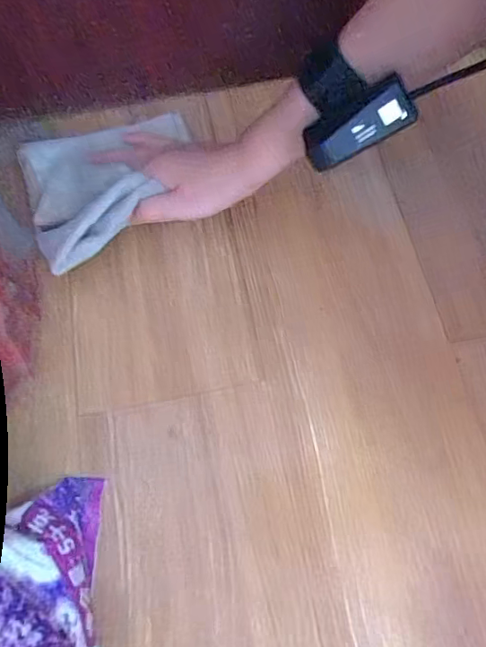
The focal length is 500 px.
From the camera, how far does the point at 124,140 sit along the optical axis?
47.2 centimetres

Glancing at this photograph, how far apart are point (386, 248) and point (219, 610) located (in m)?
0.315

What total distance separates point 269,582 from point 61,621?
0.436 feet

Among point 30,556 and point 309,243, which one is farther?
point 309,243

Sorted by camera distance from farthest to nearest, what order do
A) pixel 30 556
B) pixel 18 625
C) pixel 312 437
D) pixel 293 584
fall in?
pixel 312 437 > pixel 293 584 > pixel 30 556 > pixel 18 625

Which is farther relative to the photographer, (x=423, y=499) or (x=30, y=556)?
(x=423, y=499)

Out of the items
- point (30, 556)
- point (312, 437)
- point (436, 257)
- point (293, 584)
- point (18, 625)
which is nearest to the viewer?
point (18, 625)

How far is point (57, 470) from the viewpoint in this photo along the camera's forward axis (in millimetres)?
373

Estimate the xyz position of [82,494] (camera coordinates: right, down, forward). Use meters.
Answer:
(-0.117, 0.124, 0.364)

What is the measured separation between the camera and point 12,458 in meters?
0.374

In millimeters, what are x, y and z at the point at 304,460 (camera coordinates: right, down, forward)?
(46, 102, 372)

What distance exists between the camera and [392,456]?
368mm

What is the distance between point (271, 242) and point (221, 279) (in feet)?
0.189

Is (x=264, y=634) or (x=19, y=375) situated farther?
(x=19, y=375)

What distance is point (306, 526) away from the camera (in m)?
0.354

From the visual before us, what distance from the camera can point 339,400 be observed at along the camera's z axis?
1.266 ft

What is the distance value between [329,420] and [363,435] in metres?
0.027

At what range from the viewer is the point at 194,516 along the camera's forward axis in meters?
0.357

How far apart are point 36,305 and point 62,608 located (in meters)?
0.224

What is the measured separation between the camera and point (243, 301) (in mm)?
426

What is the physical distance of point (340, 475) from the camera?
36.6 centimetres

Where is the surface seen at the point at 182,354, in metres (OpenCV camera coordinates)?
(-0.049, 0.025, 0.405)

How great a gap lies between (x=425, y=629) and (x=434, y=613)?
0.012m
